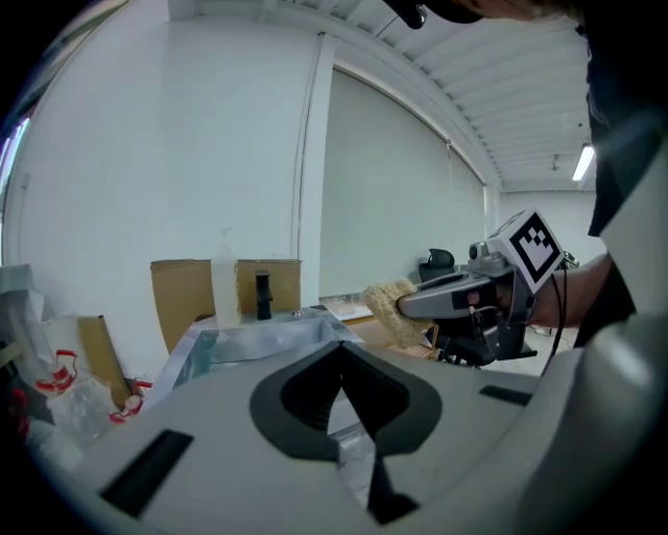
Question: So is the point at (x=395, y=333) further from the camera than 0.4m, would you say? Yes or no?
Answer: no

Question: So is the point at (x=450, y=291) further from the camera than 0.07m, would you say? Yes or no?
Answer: yes

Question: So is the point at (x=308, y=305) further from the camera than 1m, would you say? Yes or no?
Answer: no

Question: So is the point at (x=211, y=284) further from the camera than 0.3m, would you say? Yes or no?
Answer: yes

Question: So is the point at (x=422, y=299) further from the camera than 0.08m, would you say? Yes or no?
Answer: yes

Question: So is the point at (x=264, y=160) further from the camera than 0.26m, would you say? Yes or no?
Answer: yes

